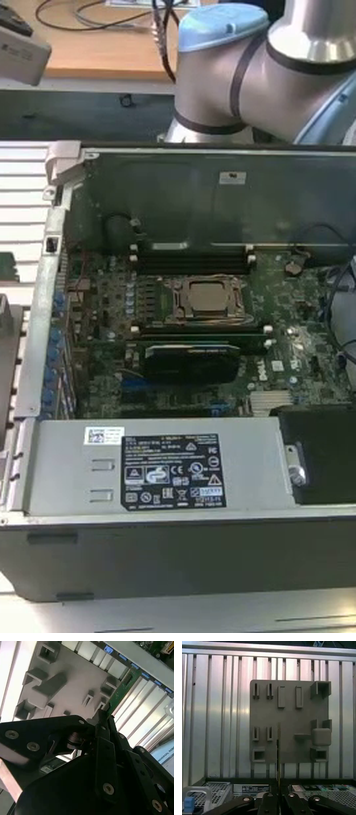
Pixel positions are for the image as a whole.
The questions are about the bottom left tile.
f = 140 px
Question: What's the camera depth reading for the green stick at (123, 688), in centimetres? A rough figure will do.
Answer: approximately 15 centimeters

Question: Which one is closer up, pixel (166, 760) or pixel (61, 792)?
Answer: pixel (61, 792)

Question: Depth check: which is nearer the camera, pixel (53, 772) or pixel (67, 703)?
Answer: pixel (53, 772)

